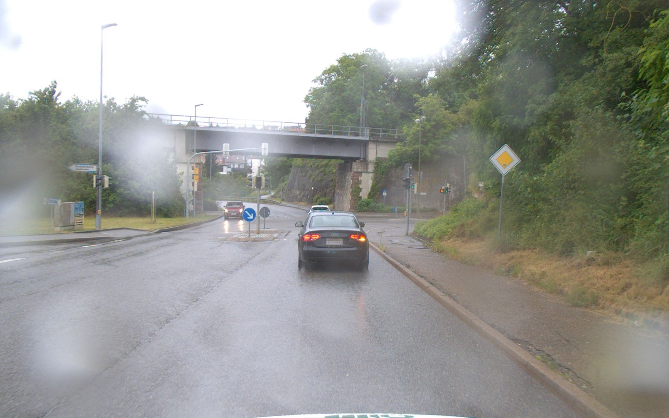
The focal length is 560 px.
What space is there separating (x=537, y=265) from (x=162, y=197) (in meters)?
39.6

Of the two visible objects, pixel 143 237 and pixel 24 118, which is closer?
pixel 143 237

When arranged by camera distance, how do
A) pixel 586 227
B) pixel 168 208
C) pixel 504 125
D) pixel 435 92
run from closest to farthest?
pixel 586 227, pixel 504 125, pixel 435 92, pixel 168 208

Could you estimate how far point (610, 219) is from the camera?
10179 mm

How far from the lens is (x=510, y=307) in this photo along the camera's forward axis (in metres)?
8.40

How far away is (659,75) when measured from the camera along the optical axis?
36.5 ft

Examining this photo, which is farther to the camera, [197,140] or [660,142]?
[197,140]

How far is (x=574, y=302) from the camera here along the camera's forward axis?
355 inches

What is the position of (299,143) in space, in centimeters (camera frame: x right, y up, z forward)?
(-460, 672, 6358)

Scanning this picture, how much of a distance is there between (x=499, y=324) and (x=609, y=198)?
15.2 ft

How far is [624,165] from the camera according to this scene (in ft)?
33.4

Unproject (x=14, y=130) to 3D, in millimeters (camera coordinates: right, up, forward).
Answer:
(-27309, 6011, 47231)

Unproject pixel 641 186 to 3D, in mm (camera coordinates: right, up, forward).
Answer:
(5153, 309, 9604)

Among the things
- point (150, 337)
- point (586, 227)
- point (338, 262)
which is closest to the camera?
point (150, 337)

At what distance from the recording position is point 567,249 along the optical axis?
1174cm

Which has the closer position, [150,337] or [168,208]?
[150,337]

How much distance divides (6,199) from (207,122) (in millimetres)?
22680

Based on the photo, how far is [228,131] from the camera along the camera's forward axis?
60204 millimetres

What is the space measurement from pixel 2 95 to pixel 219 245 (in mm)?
37403

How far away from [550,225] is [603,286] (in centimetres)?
379

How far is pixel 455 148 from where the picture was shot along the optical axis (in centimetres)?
6009

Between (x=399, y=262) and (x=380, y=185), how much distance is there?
160 feet

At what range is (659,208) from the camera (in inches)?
356
